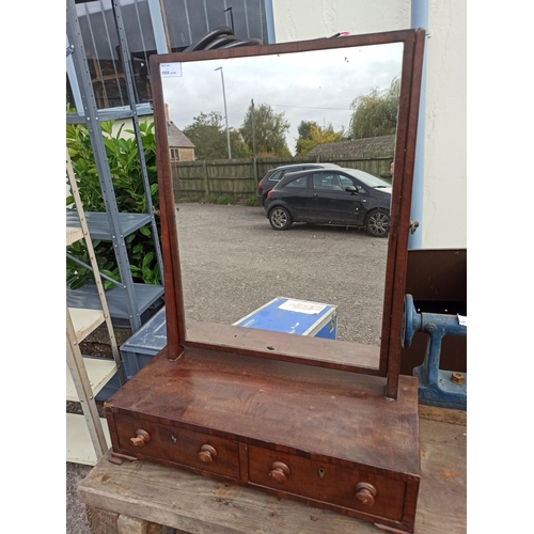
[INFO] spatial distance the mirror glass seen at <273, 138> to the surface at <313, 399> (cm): 50.4
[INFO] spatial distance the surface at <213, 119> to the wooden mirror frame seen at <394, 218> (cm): 39.8
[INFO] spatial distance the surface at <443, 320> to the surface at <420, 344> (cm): 34.0
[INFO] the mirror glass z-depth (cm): 106.1
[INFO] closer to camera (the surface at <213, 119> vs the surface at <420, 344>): surface at <213, 119>
